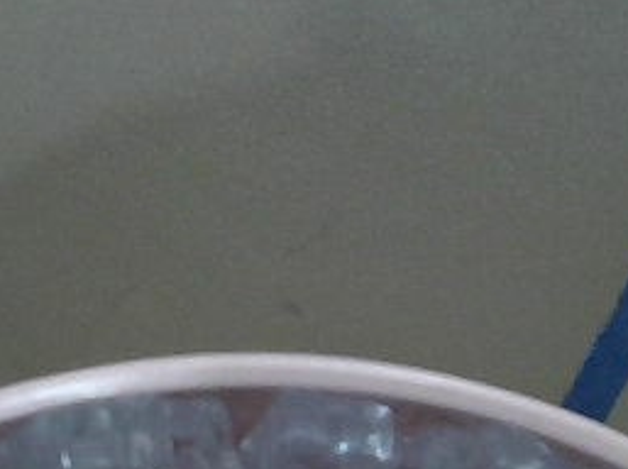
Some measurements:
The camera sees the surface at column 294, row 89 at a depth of 21.9 centimeters.
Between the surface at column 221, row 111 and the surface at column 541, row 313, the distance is 7.5 centimeters.
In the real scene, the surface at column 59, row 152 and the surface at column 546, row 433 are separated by 12.4 centimeters, point to point.
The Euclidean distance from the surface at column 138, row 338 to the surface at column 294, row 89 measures 5.7 centimeters.
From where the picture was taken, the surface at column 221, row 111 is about 21.9 centimeters away.
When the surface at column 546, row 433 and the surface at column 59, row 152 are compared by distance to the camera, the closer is the surface at column 546, row 433.
